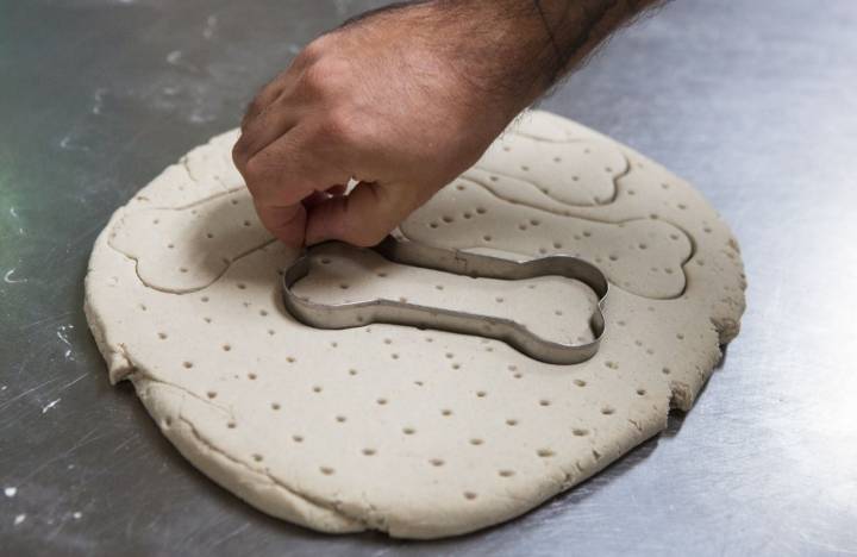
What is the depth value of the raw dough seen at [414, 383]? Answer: 71.6 centimeters
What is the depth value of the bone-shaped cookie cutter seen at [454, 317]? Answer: 73.9 centimeters
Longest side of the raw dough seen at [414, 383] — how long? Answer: 30.6 centimeters
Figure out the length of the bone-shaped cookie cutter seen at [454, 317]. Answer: 15.7 centimeters
